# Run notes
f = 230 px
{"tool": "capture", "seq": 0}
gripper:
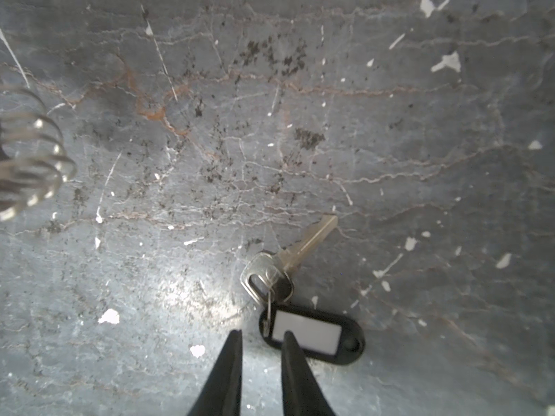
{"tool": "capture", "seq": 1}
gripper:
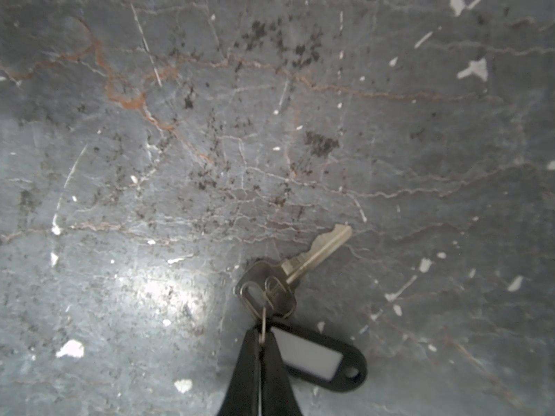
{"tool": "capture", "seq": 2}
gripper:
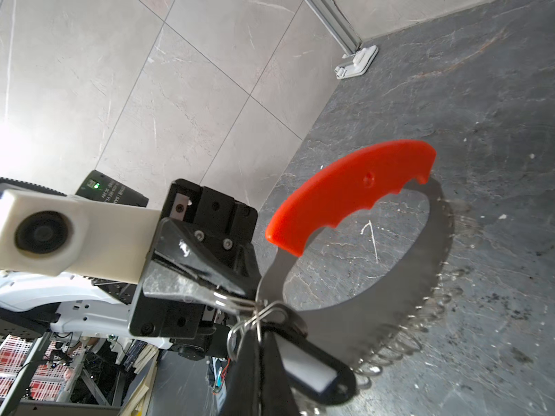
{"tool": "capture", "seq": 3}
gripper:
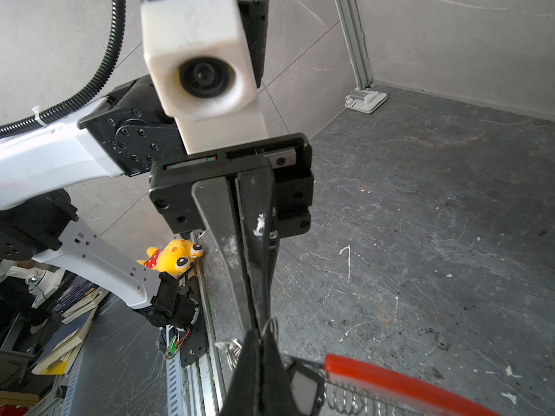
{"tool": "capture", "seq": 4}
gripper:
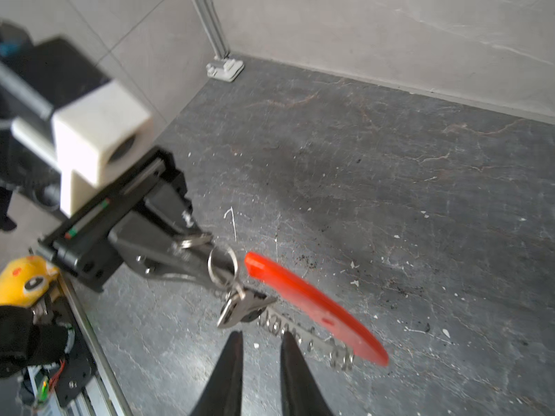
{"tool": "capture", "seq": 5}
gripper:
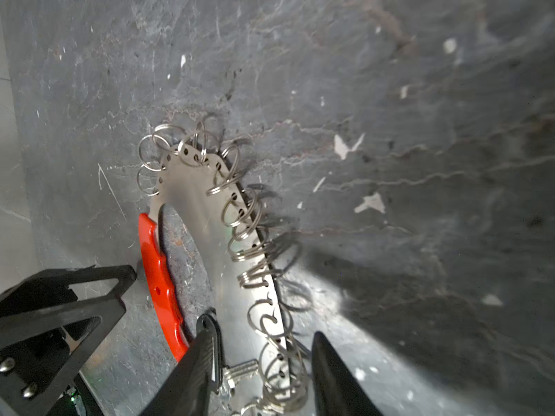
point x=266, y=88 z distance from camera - 112 millimeters
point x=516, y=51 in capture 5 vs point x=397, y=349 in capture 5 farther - Point x=397, y=349 in capture 5
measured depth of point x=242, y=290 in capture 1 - 96 millimeters
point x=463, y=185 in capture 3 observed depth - 421 millimeters
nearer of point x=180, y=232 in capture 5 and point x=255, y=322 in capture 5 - Point x=255, y=322 in capture 5
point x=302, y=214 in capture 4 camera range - 414 millimeters
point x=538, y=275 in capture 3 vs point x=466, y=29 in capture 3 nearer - Point x=538, y=275 in capture 3
